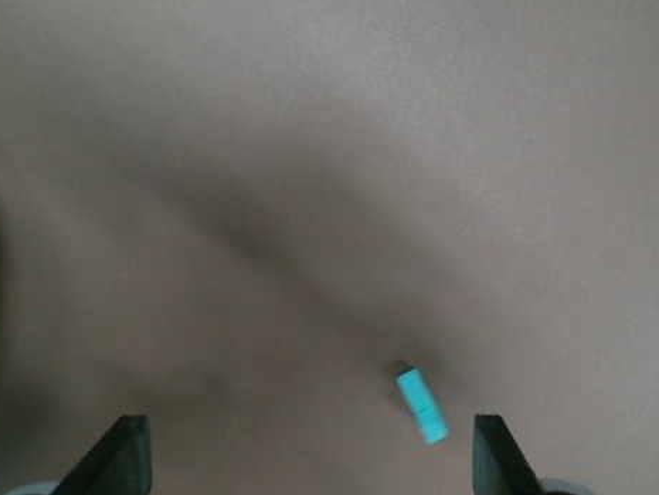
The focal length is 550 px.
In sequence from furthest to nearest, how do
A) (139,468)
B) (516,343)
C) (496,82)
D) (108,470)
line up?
(516,343)
(496,82)
(139,468)
(108,470)

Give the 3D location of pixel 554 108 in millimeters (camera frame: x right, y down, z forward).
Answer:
(81, -50, 193)

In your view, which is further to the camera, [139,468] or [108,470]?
[139,468]

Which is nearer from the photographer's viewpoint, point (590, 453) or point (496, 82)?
point (496, 82)

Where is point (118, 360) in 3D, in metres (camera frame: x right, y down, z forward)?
(-0.080, 0.043, 0.214)

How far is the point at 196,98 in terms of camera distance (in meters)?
0.19

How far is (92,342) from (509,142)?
172mm

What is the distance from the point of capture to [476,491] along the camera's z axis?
0.15 meters

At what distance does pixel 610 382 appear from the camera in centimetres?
22.1

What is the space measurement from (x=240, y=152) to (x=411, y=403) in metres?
0.11

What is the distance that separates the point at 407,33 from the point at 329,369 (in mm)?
128

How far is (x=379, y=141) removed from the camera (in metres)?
0.20

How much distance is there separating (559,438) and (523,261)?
0.08 metres

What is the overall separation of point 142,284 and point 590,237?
0.556 feet

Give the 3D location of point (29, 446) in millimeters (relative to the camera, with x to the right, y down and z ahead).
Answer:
(-118, 78, 222)

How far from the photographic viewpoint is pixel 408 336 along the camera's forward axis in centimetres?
21.4

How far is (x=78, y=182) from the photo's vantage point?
196mm

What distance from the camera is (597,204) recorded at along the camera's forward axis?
0.664 feet

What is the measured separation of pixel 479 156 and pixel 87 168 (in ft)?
0.46

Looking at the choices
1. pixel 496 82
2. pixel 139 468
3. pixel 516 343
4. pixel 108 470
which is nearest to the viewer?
pixel 108 470

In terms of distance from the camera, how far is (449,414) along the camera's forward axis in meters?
0.22

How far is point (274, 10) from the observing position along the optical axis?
0.601ft
